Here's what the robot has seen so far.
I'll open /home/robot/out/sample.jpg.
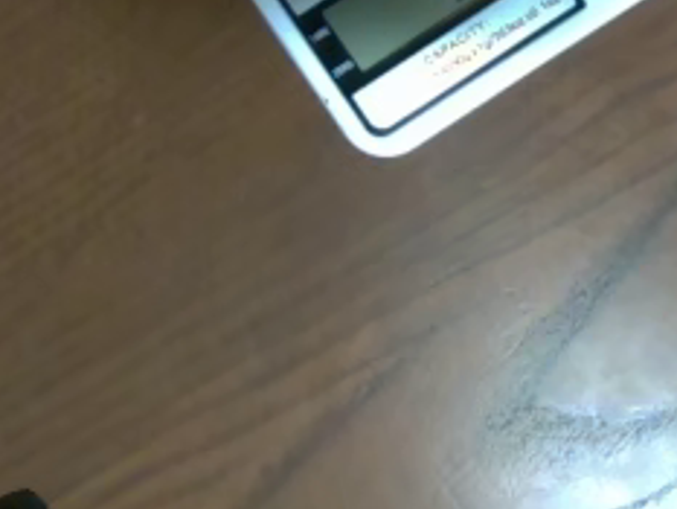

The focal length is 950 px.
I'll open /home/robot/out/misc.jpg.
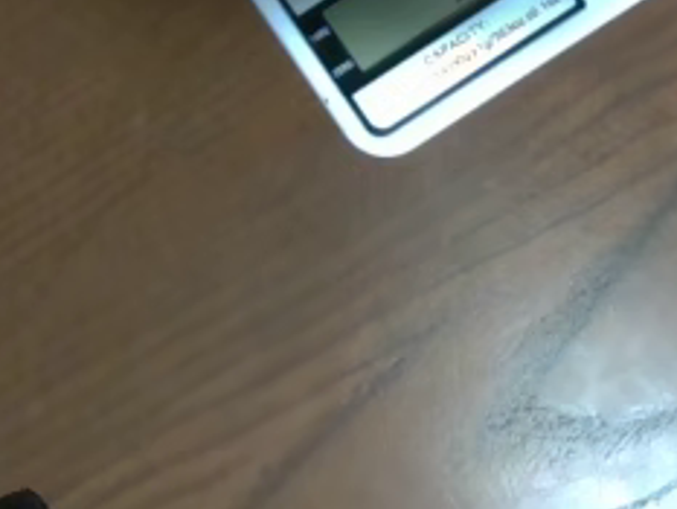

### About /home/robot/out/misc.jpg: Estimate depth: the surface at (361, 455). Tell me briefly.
Approximately 0.285 meters.

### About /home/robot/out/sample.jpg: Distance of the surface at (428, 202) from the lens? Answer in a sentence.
The depth is 0.272 meters.

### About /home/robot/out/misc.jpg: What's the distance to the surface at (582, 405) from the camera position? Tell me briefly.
0.275 meters, roughly.

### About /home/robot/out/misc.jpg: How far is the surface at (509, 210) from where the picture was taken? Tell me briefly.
Approximately 0.270 meters.

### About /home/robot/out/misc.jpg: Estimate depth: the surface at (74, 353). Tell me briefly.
Maybe 0.291 meters.

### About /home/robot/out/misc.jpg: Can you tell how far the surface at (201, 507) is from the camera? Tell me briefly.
Depth: 0.293 meters.

